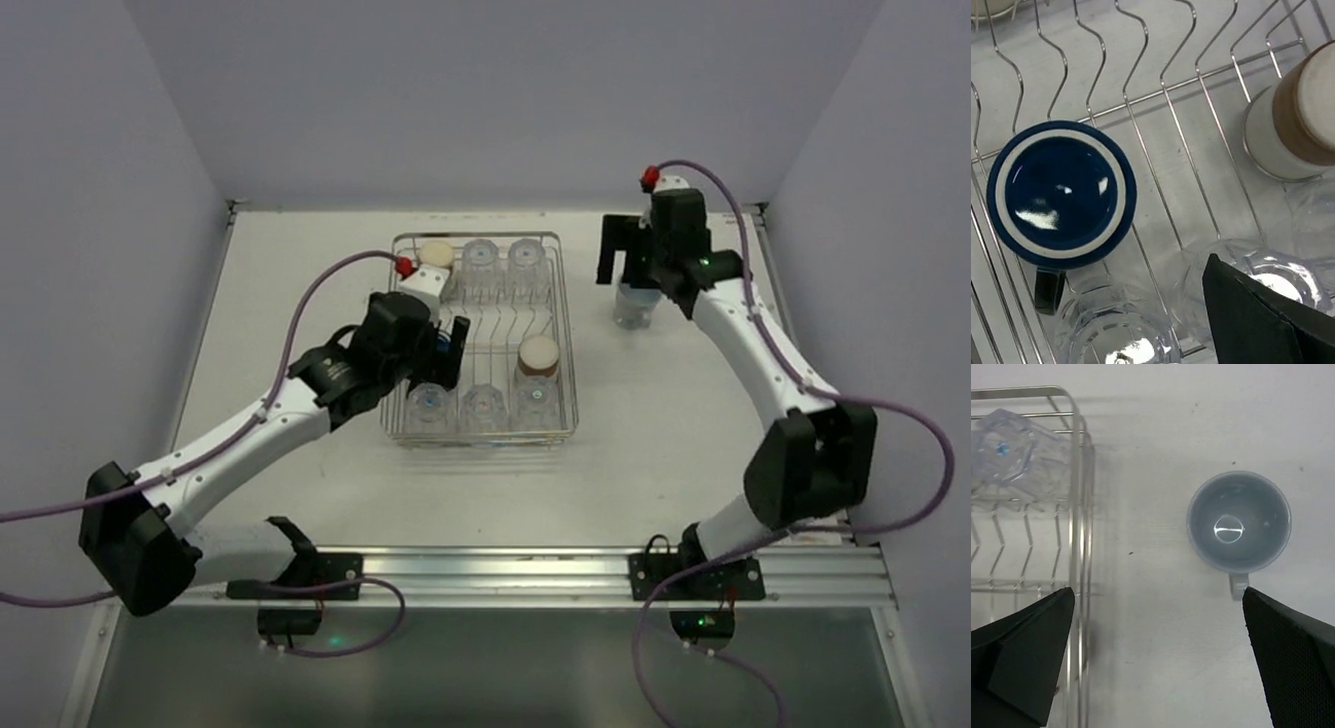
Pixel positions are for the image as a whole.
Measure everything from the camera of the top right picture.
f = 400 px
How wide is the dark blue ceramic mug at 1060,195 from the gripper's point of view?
Roughly 7.9 cm.
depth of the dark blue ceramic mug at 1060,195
Somewhere near 21.4 cm.
